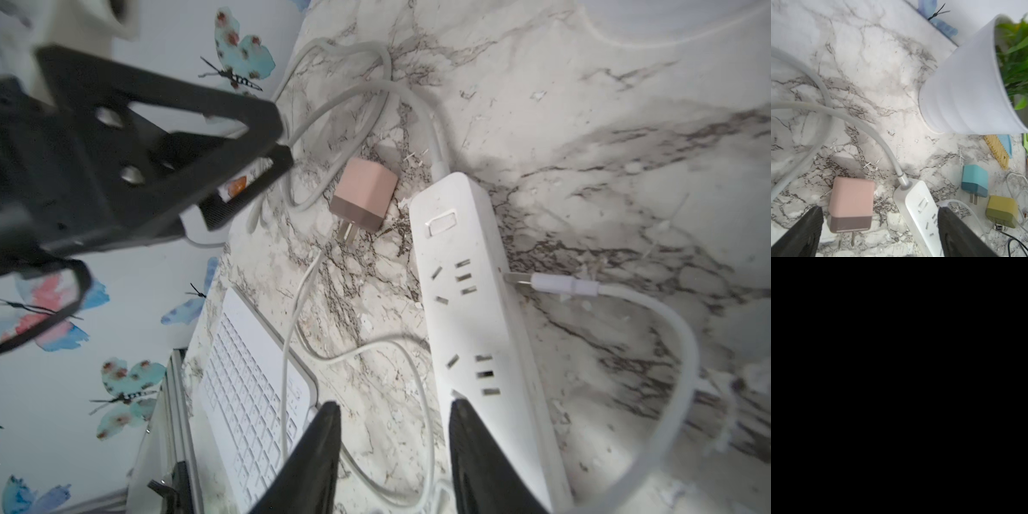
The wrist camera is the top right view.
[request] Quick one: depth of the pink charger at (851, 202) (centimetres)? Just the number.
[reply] 14.2
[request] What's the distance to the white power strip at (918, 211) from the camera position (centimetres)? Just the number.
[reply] 18.0
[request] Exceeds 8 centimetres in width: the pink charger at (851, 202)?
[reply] No
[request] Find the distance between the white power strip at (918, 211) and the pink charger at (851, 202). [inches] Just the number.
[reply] 3.5
